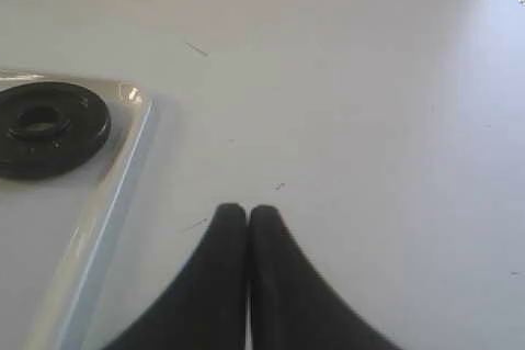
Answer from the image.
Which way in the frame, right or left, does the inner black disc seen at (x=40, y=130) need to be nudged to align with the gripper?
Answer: Right
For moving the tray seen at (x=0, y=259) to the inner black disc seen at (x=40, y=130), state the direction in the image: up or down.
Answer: Up
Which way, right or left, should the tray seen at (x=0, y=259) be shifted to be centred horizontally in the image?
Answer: Right
